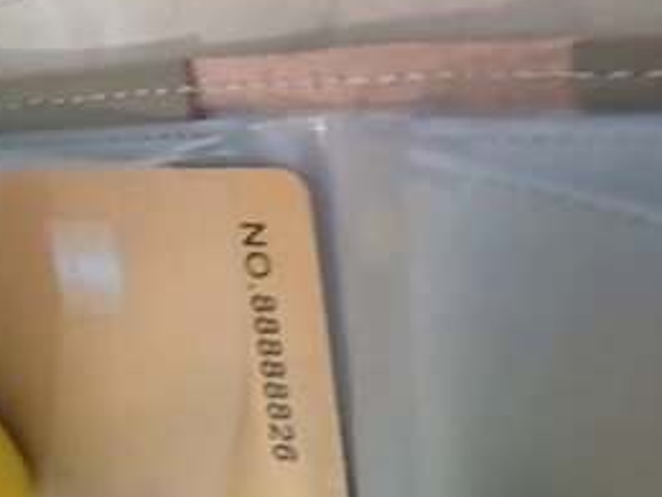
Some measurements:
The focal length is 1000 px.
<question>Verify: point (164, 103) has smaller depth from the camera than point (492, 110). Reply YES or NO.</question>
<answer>NO.</answer>
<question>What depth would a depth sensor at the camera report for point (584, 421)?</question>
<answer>Roughly 0.083 metres.</answer>
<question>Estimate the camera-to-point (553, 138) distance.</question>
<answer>Roughly 0.079 metres.</answer>
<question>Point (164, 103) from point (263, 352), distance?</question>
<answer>Roughly 0.027 metres.</answer>
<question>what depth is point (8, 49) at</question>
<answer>Roughly 0.118 metres.</answer>
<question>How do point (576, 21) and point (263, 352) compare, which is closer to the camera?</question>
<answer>Point (576, 21).</answer>
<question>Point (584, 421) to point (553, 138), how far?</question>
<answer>Roughly 0.024 metres.</answer>
